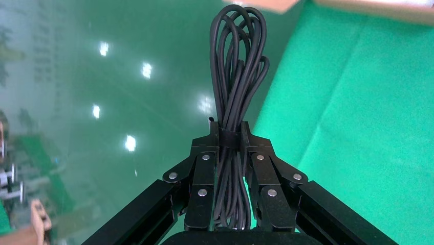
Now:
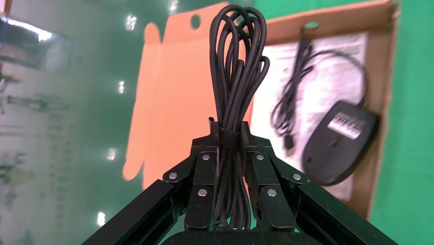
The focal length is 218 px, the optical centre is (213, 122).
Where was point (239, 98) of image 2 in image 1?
moved
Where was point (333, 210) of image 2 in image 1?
on the gripper
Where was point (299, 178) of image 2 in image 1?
on the gripper
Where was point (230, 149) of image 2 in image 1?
moved
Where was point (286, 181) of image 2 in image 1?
on the gripper
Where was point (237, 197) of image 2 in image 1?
moved
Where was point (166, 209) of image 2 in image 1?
on the gripper
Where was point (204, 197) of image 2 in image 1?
on the gripper
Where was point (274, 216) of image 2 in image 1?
on the gripper
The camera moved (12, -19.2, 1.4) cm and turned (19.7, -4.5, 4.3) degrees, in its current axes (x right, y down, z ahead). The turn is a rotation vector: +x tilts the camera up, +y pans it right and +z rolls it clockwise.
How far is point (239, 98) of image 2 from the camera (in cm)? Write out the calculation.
In image 1: it moved, so can't triangulate
Estimated depth ≈ 14.7 cm
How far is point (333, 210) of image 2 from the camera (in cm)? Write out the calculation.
In image 1: it moves with the camera, so can't triangulate
Estimated depth ≈ 8.6 cm
